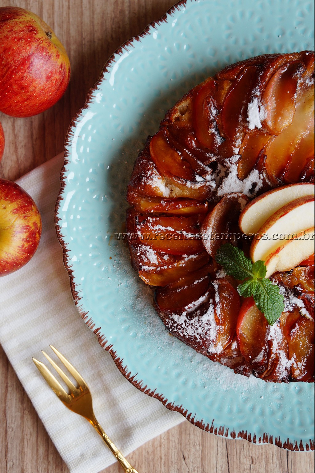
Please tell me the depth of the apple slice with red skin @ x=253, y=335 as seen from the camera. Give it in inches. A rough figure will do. Depth: 16 inches.
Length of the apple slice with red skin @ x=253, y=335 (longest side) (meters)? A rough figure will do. Looks like 0.06 meters.
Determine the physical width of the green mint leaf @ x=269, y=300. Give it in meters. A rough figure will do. Roughly 0.02 meters.
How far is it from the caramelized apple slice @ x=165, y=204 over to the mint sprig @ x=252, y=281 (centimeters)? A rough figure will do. approx 10 centimeters
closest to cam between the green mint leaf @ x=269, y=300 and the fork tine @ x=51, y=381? the green mint leaf
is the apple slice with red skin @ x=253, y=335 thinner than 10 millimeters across No
